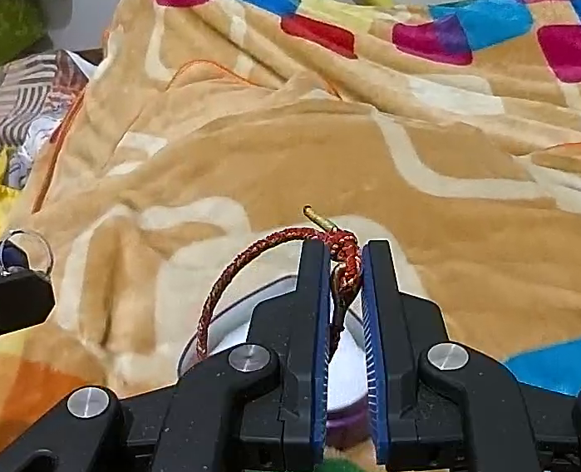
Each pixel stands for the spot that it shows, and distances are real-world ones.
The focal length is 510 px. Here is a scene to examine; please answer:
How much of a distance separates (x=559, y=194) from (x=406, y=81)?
29.8 cm

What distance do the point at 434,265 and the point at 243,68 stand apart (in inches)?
15.82

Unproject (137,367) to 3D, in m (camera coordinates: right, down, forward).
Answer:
(-0.091, 0.082, 0.294)

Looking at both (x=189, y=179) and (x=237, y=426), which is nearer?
(x=237, y=426)

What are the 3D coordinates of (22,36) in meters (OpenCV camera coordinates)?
(-0.981, -0.661, 1.565)

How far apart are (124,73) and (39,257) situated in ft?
1.75

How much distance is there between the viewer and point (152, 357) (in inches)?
11.84

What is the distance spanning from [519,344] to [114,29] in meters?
0.74

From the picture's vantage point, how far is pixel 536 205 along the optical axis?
1.114ft

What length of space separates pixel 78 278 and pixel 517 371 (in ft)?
0.94

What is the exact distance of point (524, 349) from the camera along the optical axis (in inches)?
10.19

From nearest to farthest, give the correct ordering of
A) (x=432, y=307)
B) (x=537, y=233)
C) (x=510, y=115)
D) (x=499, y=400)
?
1. (x=499, y=400)
2. (x=432, y=307)
3. (x=537, y=233)
4. (x=510, y=115)

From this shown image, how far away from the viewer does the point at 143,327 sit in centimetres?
31.8

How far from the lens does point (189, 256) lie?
14.24 inches

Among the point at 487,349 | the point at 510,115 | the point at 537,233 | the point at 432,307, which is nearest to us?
the point at 432,307

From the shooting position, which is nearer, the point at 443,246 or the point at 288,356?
the point at 288,356

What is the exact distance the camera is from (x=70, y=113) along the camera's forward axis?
0.67 metres

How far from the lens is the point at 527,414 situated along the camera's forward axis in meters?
0.07

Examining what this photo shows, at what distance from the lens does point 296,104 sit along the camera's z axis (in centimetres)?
42.2

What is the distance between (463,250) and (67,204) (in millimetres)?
346

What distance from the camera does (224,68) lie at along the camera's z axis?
0.61 metres

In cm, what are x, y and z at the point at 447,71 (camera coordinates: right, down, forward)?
(20.9, -21.5, 63.5)

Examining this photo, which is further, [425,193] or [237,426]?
[425,193]
